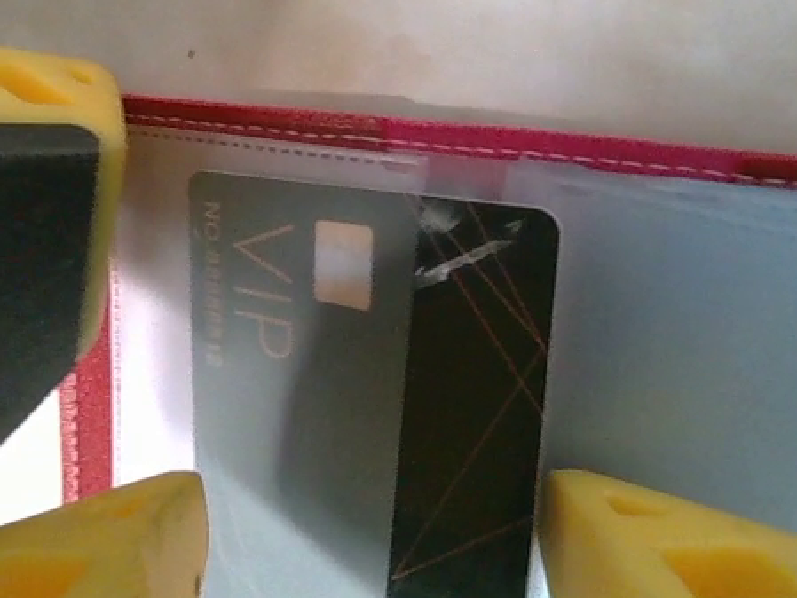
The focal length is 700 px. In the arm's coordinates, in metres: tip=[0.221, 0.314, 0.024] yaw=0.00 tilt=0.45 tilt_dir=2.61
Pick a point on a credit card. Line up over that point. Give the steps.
Credit card: pixel (370, 396)
Where the gripper would land: (404, 462)
Offset right in the picture ≈ -0.005 m
Offset up in the picture ≈ 0.010 m
Picture right, in the arm's axes = (cos(yaw), sin(yaw)) = (cos(0.00), sin(0.00)) = (1.000, 0.000)
Picture up, in the arm's axes = (-sin(yaw), cos(yaw)) = (0.000, 1.000)
Move = offset right × picture right + offset up × picture up = -0.005 × (1.000, 0.000) + 0.010 × (0.000, 1.000) = (-0.005, 0.010) m
Target = tip + move = (0.221, 0.314) + (-0.005, 0.010) = (0.216, 0.324) m
Distance to move = √((-0.005)² + 0.010²) = 0.011 m
Already lined up (within 0.02 m)? 0.011 < 0.02, so yes
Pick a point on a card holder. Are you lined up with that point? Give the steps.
Card holder: pixel (742, 343)
Where the gripper would land: (404, 462)
Offset right in the picture ≈ 0.043 m
Offset up in the picture ≈ 0.024 m
Picture right, in the arm's axes = (cos(yaw), sin(yaw)) = (cos(0.00), sin(0.00)) = (1.000, 0.000)
Picture up, in the arm's axes = (-sin(yaw), cos(yaw)) = (0.000, 1.000)
Move = offset right × picture right + offset up × picture up = 0.043 × (1.000, 0.000) + 0.024 × (0.000, 1.000) = (0.043, 0.024) m
Target = tip + move = (0.221, 0.314) + (0.043, 0.024) = (0.264, 0.338) m
Distance to move = √(0.043² + 0.024²) = 0.049 m
Lined up (within 0.02 m)? 0.049 ≥ 0.02, so no
